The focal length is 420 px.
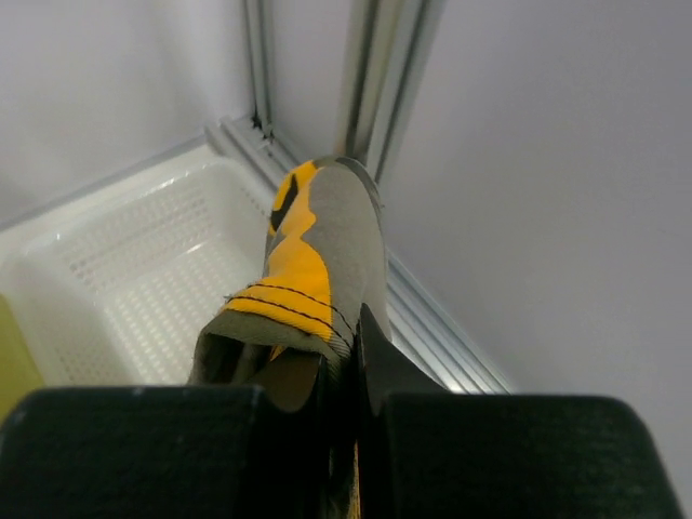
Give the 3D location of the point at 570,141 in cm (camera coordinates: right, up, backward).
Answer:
(15.5, 8.6, -29.5)

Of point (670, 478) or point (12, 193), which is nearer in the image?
point (670, 478)

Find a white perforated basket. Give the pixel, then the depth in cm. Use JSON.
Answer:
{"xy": [119, 269], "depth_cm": 49.6}

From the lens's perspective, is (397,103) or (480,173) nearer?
(397,103)

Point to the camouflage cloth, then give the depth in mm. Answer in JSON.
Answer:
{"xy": [322, 255], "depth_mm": 122}

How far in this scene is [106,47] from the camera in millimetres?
478

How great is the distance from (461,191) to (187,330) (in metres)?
0.341

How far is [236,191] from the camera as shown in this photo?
503 millimetres

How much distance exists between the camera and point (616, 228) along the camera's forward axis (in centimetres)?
30.4

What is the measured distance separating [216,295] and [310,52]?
31.8 centimetres

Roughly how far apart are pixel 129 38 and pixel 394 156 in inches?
14.67

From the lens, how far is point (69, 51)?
456 mm

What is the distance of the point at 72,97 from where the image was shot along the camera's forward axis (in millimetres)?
491

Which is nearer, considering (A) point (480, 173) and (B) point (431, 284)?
(A) point (480, 173)

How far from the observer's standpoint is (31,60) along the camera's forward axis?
0.439 metres

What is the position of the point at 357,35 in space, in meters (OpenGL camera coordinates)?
(0.004, 0.134, -0.246)

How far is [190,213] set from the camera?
1.685ft

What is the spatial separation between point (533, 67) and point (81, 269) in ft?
1.583

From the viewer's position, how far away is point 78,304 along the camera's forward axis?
0.464 m
